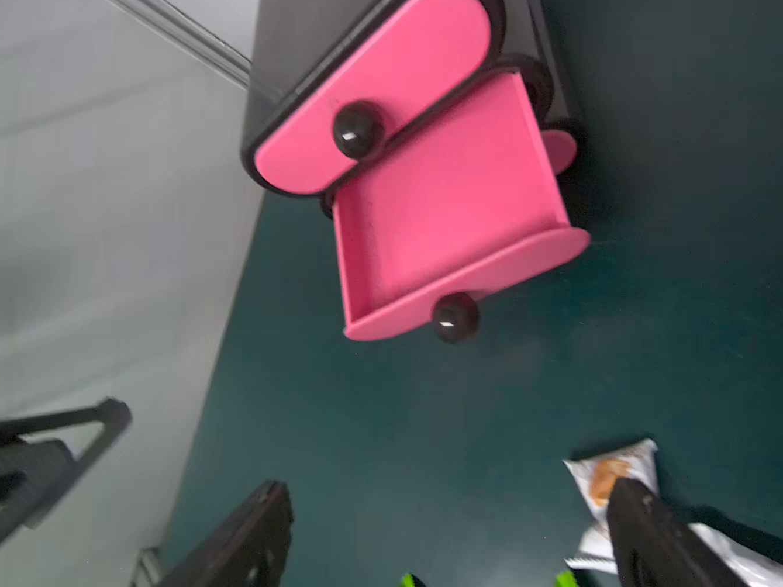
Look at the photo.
In this wrist-cam shot, is the white biscuit-printed packet at [630, 461] right of the fingers? Reply YES or NO.
YES
What's the distance from my viewpoint to the white biscuit-printed packet at [630, 461]? (Unit: mm)
233
